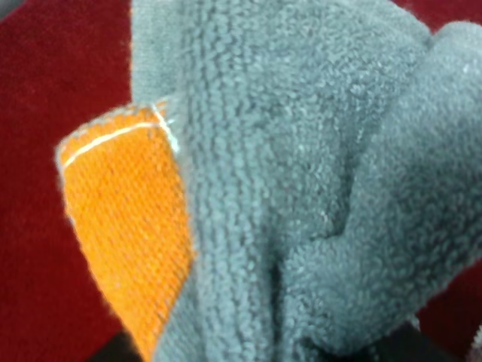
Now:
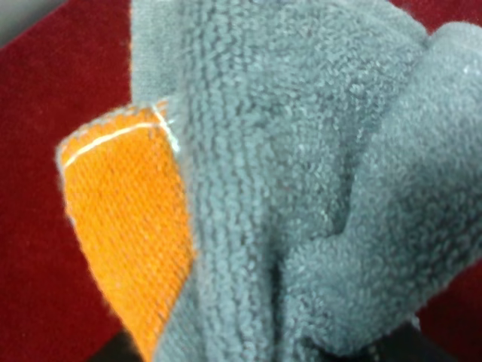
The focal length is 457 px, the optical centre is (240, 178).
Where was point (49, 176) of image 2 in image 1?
[43, 155]
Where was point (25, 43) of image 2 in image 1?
[16, 21]
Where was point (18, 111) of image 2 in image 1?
[10, 90]
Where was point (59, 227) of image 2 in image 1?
[55, 205]
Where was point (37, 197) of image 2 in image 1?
[31, 176]
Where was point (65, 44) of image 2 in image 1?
[56, 22]
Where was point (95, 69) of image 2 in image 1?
[86, 48]
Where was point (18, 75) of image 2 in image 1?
[9, 54]
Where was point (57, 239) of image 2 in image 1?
[53, 217]
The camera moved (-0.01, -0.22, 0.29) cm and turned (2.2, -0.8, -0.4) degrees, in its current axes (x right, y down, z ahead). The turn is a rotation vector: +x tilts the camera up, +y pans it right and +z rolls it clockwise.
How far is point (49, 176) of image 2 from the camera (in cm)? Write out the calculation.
In image 1: (43, 155)
Lens distortion: small
With the camera's turn undone = (43, 155) rotated by (-2.2, 0.8, 0.4) degrees = (51, 171)
Parallax in y = 171 − 176 = -5 px, too small to triangulate
Depth by eye ≈ 21.8 cm
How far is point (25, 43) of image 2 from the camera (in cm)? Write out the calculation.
In image 1: (16, 21)
Lens distortion: small
With the camera's turn undone = (16, 21) rotated by (-2.2, 0.8, 0.4) degrees = (28, 40)
Parallax in x = 28 − 25 = 3 px, too small to triangulate
Depth by eye ≈ 24.2 cm
